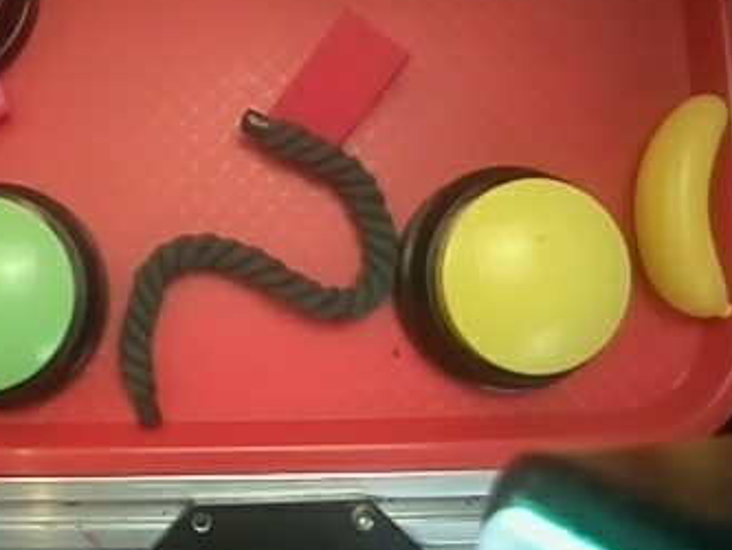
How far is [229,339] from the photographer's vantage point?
28.2cm

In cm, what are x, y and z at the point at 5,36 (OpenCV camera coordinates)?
(-13.9, -9.5, 26.6)

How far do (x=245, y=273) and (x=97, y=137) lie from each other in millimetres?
81

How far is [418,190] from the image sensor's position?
0.995 ft

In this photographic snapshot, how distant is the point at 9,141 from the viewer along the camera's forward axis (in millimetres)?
271

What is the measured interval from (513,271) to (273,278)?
0.086 metres

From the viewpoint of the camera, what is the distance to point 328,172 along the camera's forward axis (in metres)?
0.284

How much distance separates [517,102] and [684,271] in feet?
0.306

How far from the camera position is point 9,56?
0.270m

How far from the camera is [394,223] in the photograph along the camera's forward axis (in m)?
0.299

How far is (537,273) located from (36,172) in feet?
0.636

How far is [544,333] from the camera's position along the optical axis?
27.3 cm

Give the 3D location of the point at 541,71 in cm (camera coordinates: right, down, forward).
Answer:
(7.3, -8.4, 32.0)

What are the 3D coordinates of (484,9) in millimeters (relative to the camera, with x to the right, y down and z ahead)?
(49, -110, 317)

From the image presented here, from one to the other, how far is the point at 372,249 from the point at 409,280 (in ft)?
0.061

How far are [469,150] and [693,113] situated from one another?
0.293 feet

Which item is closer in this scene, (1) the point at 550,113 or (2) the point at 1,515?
(2) the point at 1,515

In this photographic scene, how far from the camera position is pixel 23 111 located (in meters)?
0.273

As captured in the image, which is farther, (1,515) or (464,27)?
(464,27)

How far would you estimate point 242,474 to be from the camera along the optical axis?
27.2 cm
